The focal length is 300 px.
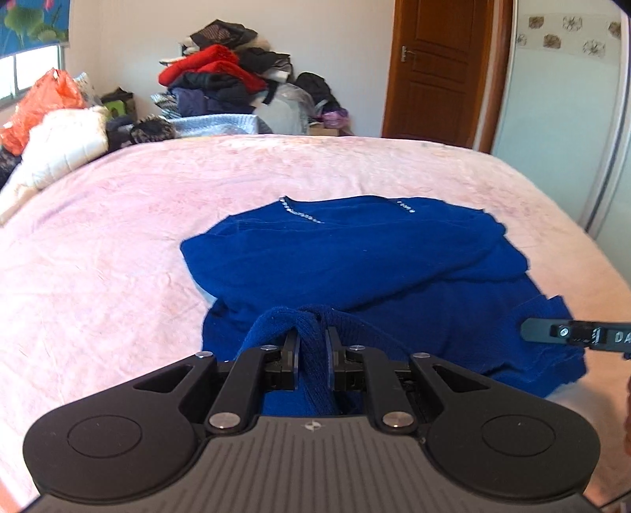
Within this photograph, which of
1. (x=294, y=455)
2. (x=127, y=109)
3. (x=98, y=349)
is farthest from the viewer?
(x=127, y=109)

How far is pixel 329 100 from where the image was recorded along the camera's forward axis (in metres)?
2.011

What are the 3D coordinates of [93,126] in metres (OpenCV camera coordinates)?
(-0.629, -0.387, 0.599)

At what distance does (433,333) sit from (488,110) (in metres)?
1.546

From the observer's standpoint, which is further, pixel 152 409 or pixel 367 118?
pixel 367 118

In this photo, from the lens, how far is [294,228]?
368 mm

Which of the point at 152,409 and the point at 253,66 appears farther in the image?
the point at 253,66

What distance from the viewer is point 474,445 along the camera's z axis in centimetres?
4.6

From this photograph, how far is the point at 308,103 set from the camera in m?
1.871

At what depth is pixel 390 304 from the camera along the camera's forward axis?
294 millimetres

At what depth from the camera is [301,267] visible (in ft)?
1.029

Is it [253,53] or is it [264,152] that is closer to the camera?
[264,152]

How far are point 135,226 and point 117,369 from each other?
0.812 feet

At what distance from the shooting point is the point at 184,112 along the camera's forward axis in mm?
1495

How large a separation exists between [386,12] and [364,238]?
8.116ft

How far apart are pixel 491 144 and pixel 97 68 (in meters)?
3.329

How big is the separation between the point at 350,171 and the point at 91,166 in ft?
2.156

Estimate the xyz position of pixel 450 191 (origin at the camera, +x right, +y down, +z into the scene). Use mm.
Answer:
(279, -141, 540)

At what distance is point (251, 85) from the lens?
1.665 metres

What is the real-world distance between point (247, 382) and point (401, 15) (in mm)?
2707

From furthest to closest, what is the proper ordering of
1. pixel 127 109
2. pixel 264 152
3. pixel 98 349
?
pixel 127 109
pixel 264 152
pixel 98 349

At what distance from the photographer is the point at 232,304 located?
0.879 feet

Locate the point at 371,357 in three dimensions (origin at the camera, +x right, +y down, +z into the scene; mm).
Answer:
(19, 32, 92)
